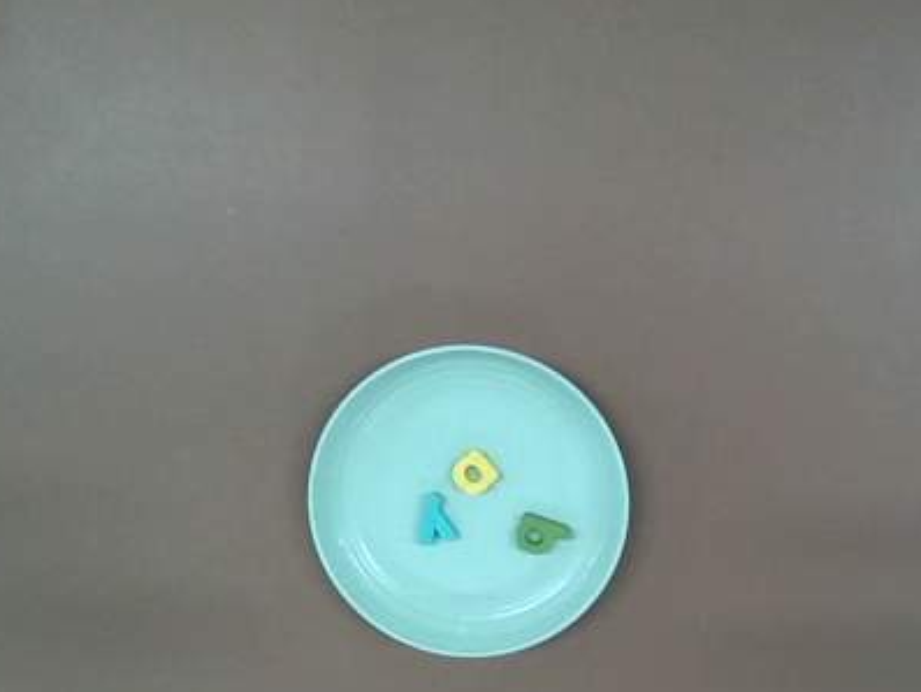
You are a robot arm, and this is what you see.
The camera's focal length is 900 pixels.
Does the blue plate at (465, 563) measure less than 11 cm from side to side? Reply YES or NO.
NO.
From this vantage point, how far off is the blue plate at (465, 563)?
Approx. 23.0 in.
